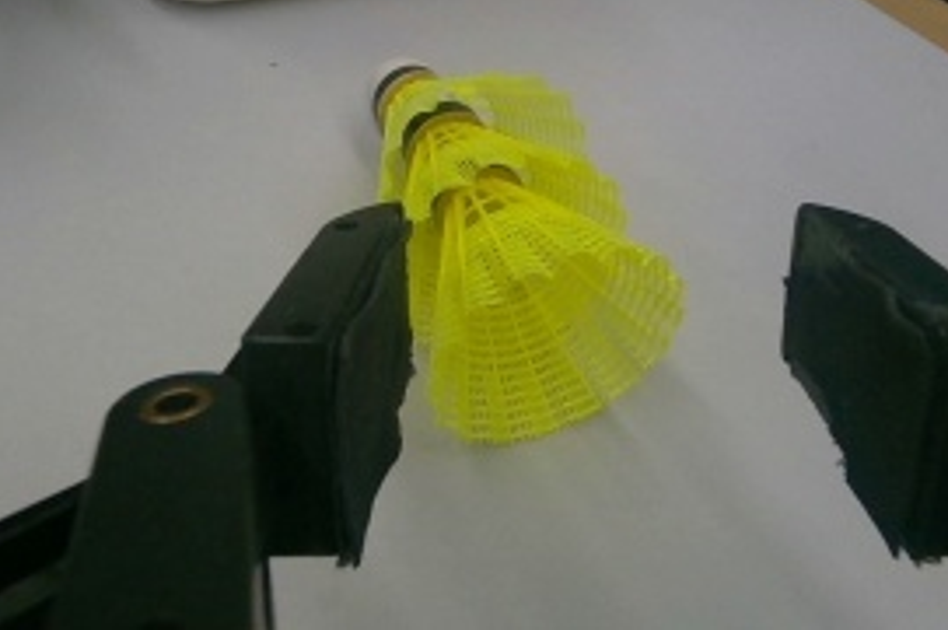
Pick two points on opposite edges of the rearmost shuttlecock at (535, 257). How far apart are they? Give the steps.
Real span ≈ 10.1 cm
Edge pixels: (493, 75), (574, 423)
Span in the image = sqrt((574 - 493)^2 + (423 - 75)^2) = 357 px
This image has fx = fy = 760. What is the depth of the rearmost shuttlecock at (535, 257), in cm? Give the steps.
Depth = focal length * real span / span in the image = 760 * 10.1 / 357 = 21.5 cm
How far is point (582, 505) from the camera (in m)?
0.18
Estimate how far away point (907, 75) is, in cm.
35.3
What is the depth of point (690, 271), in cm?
24.4
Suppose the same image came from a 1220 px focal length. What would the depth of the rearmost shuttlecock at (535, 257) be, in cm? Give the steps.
Depth = focal length * real span / span in the image = 1220 * 10.1 / 357 = 34.5 cm
